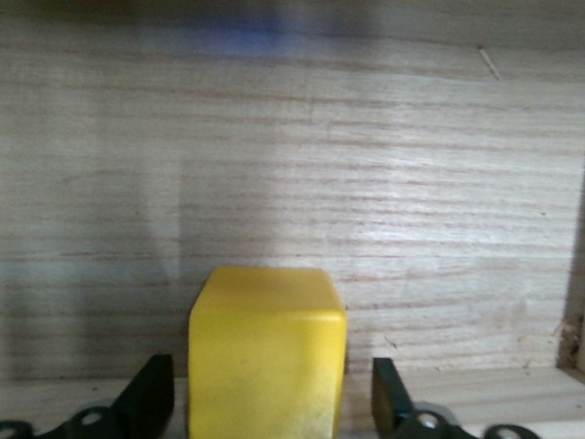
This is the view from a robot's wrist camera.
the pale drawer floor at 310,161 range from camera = 0.17 meters
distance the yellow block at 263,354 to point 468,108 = 0.13 meters
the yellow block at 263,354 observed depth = 0.13 meters
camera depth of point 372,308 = 0.18 meters
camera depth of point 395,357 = 0.18 meters
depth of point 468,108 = 0.17 meters
